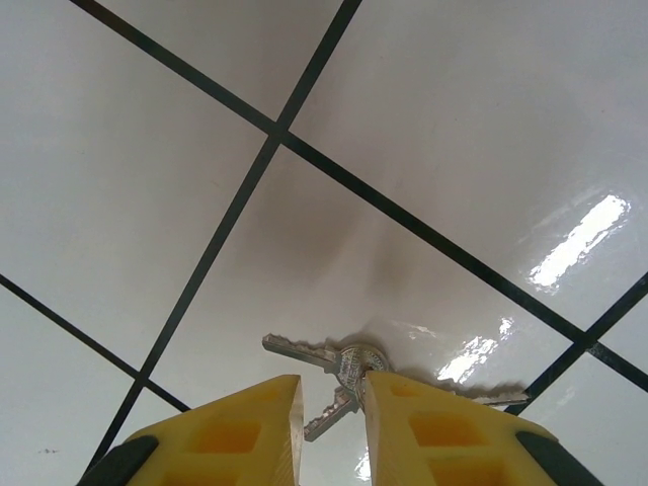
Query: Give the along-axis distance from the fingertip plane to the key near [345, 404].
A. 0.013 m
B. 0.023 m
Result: B. 0.023 m
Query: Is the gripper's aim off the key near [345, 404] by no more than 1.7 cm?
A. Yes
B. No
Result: B. No
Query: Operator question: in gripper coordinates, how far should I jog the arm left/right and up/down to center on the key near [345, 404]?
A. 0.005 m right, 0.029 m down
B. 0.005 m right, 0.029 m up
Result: A. 0.005 m right, 0.029 m down
